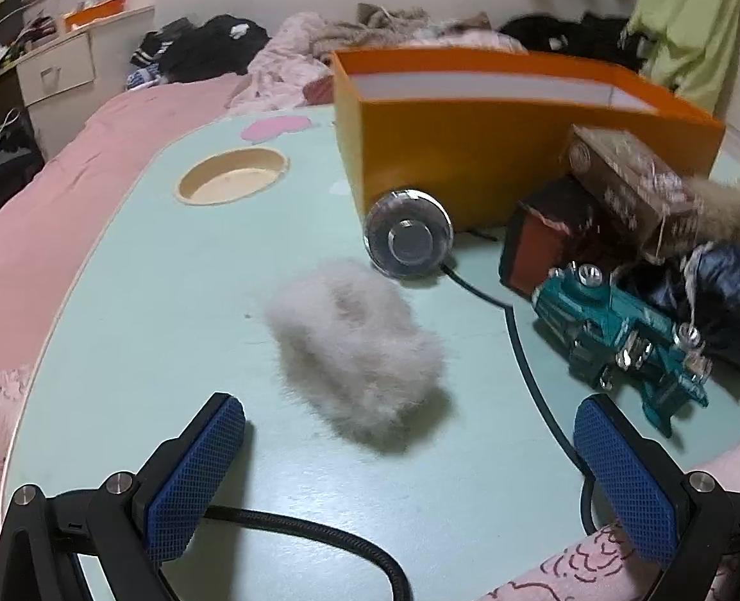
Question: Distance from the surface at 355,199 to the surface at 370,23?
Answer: 116.0 centimetres

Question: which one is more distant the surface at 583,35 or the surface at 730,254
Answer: the surface at 583,35

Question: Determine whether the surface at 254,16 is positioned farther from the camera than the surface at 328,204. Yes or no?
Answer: yes

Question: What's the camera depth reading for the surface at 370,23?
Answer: 102.2 centimetres

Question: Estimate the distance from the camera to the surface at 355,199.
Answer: 19.7 centimetres

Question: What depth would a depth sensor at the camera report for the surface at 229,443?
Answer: 10.2 centimetres

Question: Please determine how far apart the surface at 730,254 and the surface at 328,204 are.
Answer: 19.0 centimetres

